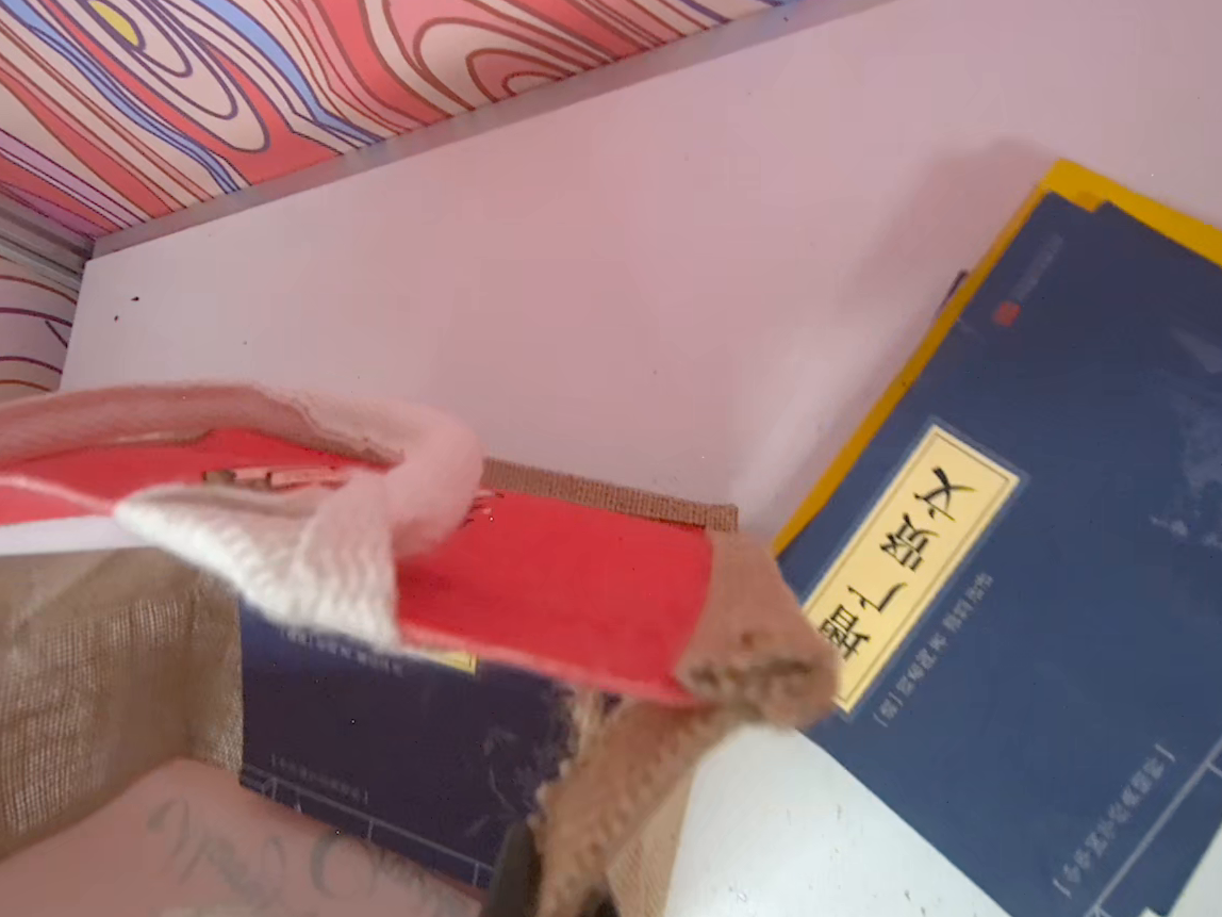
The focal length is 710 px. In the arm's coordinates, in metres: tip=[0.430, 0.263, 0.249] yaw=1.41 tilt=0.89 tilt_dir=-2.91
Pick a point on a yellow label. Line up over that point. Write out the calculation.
Yellow label: pixel (948, 492)
Where the gripper would land: (805, 767)
Gap right in the picture ≈ 0.065 m
Gap up in the picture ≈ 0.087 m
Picture right, in the arm's axes = (cos(yaw), sin(yaw)) = (cos(1.41), sin(1.41)) = (0.160, 0.987)
Picture up, in the arm's axes = (-sin(yaw), cos(yaw)) = (-0.987, 0.160)
Move = gap right * picture right + gap up * picture up = 0.065 * (0.160, 0.987) + 0.087 * (-0.987, 0.160) = (-0.075, 0.078) m
Goal = tip + move = (0.430, 0.263) + (-0.075, 0.078) = (0.355, 0.341) m
Length of the move = sqrt((-0.075)^2 + 0.078^2) = 0.108 m
Lined up before the move (within 0.02 m)? 0.108 >= 0.02, so no
